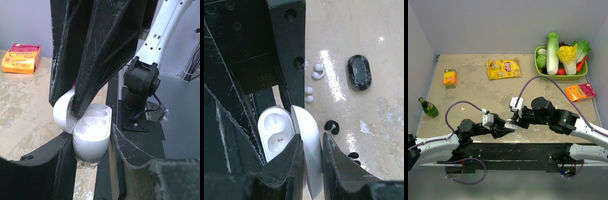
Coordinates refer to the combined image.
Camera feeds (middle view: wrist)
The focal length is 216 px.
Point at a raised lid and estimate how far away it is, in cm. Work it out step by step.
Position in the image: (311, 157)
Edge pixels: (302, 108), (320, 191)
Apparent size = √((320 − 302)² + (191 − 108)²) = 85 px
True size ≈ 5.7 cm
Distance = focal length × true size ÷ apparent size = 216 × 5.7 ÷ 85 = 14.5 cm
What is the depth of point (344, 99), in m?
0.392
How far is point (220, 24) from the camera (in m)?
0.126
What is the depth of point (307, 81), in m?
0.398
